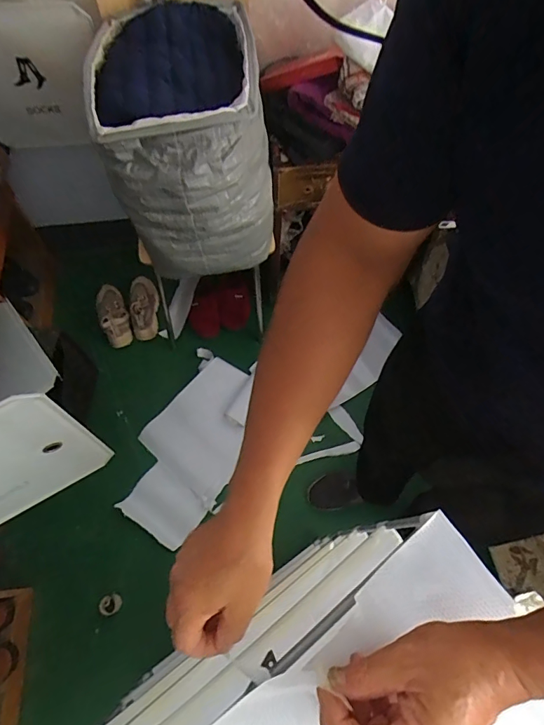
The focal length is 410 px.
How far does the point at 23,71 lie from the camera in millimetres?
975

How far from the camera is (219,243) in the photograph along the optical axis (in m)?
1.022

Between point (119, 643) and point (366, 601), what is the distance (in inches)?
46.69

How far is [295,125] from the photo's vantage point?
1035 mm

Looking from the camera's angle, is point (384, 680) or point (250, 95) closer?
point (384, 680)

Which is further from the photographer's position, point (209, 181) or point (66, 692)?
point (66, 692)

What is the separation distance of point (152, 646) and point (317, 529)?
2.023ft

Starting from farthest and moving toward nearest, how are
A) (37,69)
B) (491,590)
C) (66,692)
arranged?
(66,692) > (37,69) > (491,590)

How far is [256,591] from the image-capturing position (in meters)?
0.349

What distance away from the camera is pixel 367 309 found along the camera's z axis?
35.7cm

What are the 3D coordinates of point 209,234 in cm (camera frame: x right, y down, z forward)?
(-15.1, -30.8, 98.1)

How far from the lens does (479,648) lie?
0.941ft

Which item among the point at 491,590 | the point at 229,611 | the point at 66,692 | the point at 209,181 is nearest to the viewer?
the point at 229,611

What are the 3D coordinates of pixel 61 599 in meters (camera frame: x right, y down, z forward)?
(-0.627, 0.703, 1.219)

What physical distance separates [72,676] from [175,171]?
133.9 cm

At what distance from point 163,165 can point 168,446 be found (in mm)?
854

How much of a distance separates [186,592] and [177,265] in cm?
86.1

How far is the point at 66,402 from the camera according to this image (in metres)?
1.340

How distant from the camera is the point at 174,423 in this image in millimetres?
1364

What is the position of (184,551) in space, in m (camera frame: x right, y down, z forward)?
(-0.081, 0.174, 0.379)

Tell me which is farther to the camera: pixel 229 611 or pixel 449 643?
pixel 229 611

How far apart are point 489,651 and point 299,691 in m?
0.151

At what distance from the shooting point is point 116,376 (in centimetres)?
148.4
